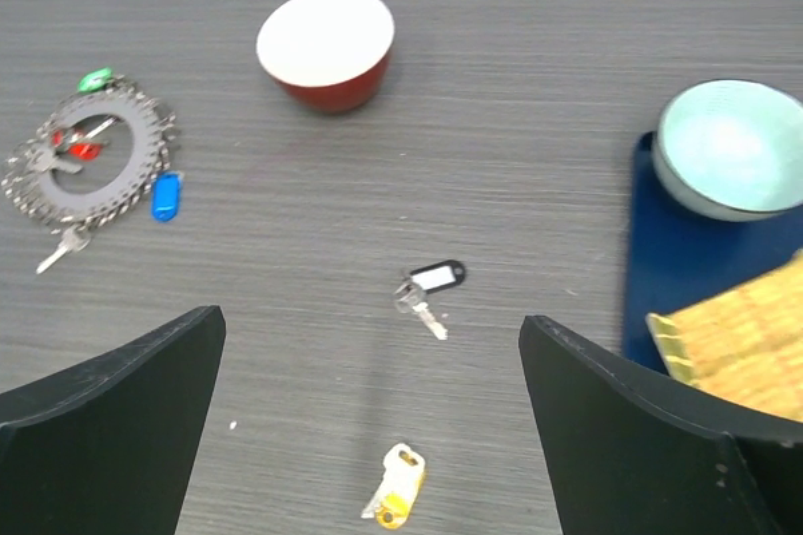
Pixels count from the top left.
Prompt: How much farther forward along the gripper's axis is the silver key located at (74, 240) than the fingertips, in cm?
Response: Roughly 22.5 cm.

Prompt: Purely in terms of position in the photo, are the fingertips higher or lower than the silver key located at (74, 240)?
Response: Lower.

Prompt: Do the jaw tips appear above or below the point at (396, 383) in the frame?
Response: Above.

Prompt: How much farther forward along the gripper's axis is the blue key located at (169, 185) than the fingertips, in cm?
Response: Roughly 26.9 cm.

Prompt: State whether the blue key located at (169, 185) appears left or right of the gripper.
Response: Left.

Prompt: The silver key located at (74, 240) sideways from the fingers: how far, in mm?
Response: 263 mm left.

